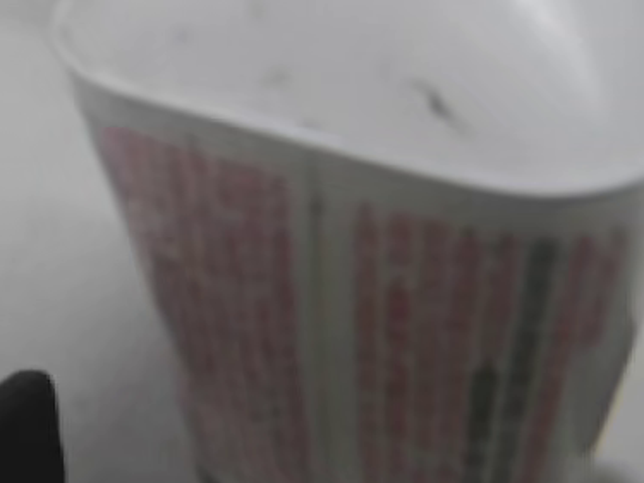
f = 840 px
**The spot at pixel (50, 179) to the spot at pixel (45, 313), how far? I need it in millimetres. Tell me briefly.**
approx 39mm

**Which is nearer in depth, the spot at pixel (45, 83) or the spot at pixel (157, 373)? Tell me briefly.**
The spot at pixel (157, 373), it seems.

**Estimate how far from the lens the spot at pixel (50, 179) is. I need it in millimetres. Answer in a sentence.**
The depth is 191mm.

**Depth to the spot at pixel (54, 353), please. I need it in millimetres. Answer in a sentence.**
The camera is 158mm from the spot at pixel (54, 353).

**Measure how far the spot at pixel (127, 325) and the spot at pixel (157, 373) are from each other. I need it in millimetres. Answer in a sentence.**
That's roughly 12mm.

